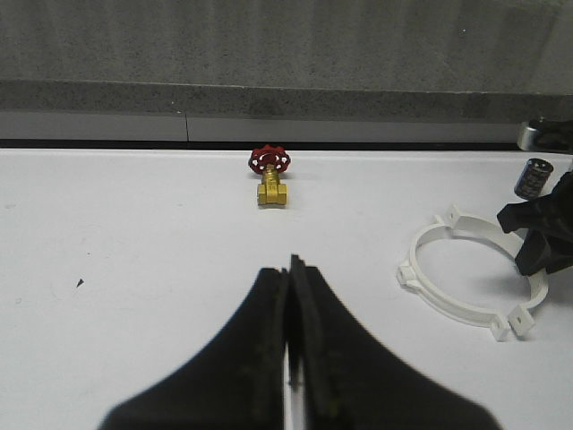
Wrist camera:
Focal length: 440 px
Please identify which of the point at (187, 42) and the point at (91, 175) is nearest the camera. point at (91, 175)
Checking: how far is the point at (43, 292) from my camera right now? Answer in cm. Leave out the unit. 40.4
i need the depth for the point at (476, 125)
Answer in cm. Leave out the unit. 62.1
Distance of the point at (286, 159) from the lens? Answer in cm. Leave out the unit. 54.7
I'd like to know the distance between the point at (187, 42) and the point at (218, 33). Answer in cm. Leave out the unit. 6.0
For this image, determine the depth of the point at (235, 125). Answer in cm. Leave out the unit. 59.1
